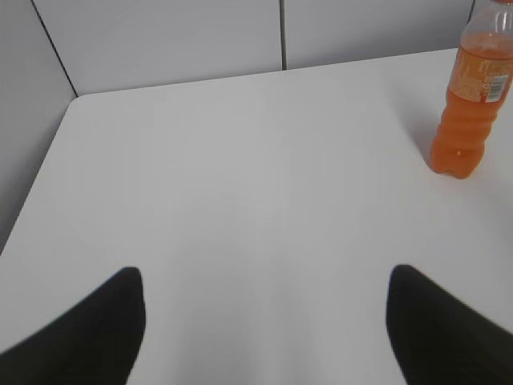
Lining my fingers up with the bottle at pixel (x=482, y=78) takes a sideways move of 0.229 m to the right.
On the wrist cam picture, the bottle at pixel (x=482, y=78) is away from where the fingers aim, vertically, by 0.023 m up.
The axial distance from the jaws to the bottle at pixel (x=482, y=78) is 0.322 m.
